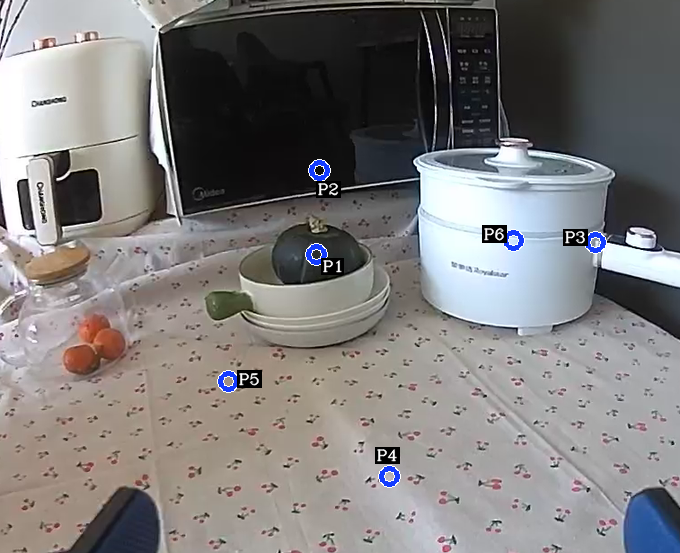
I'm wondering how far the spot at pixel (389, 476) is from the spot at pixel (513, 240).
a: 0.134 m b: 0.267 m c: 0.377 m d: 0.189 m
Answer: b
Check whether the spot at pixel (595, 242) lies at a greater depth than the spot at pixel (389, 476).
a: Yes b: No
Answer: a
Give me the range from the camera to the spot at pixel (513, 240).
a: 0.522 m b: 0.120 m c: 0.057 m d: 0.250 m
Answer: a
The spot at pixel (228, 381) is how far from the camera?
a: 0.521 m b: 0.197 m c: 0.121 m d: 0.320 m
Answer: a
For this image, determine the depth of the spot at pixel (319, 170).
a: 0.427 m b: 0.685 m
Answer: b
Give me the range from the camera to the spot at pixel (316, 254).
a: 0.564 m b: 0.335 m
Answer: a
